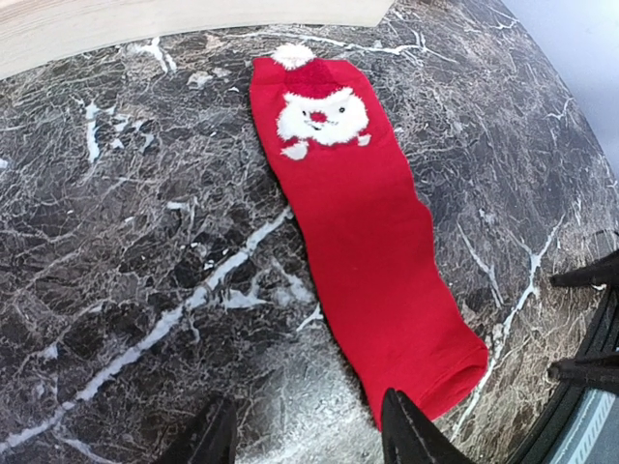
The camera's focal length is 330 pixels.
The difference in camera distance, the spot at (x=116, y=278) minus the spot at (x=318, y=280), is -28 mm.
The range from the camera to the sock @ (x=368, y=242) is 174 mm.
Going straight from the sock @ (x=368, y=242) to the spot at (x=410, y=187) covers 48 mm.
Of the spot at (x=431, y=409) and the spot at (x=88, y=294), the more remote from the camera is the spot at (x=431, y=409).
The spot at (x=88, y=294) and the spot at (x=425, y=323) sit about 173 mm from each other.
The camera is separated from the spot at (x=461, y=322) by 181 mm.
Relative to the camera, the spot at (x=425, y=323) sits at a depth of 173 mm.
